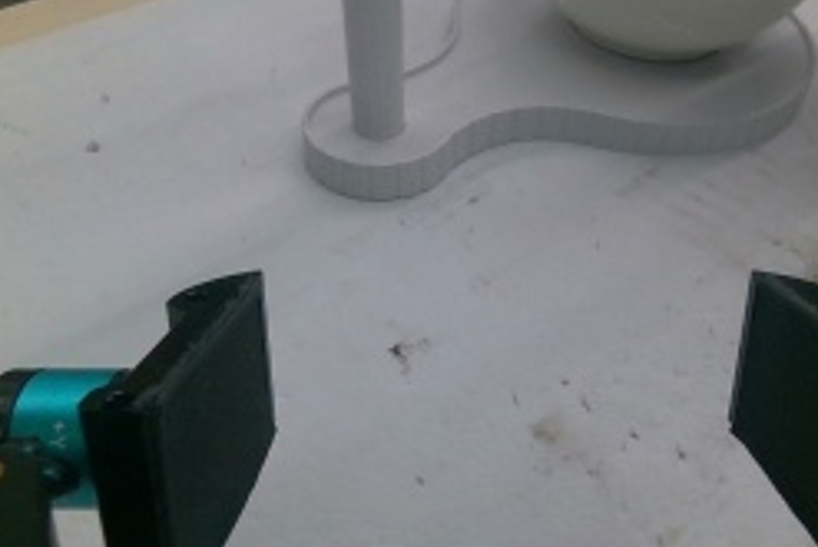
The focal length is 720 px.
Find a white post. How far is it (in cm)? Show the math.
Pixel: (379, 77)
Edges: (346, 27), (402, 25)
Apparent size = sqrt((402 - 346)^2 + (27 - 25)^2) = 56 px
True size: about 1.9 cm
Distance = focal length * true size / apparent size = 720 * 1.9 / 56 = 24.4 cm
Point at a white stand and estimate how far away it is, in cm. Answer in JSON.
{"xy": [514, 84], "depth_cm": 30.2}
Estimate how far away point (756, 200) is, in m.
0.281
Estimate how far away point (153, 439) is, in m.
0.072
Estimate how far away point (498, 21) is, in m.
0.336
